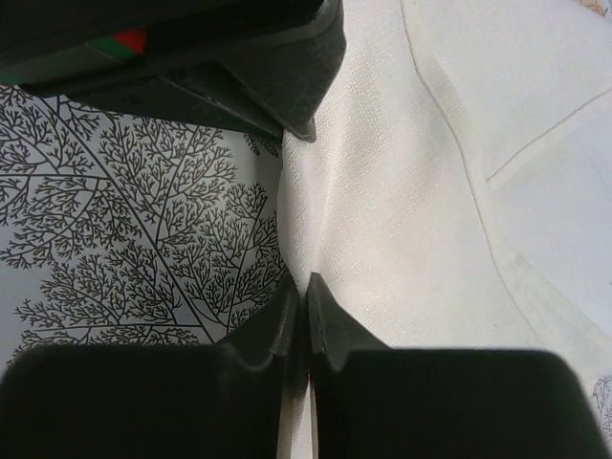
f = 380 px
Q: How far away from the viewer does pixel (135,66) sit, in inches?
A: Approximately 2.4 in
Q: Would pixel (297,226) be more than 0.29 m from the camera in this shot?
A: No
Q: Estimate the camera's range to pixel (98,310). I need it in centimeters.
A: Approximately 12.6 cm
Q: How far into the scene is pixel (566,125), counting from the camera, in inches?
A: Approximately 7.8 in
